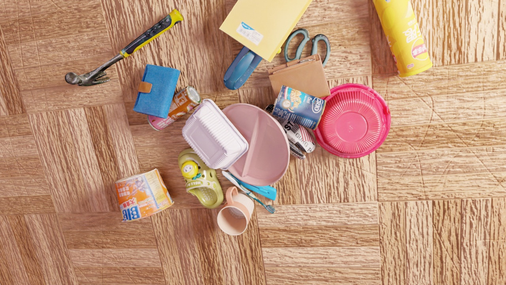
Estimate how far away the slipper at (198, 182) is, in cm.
100.2
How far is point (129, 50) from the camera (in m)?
0.915
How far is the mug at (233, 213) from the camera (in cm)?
98.7
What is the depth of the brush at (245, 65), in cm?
88.9
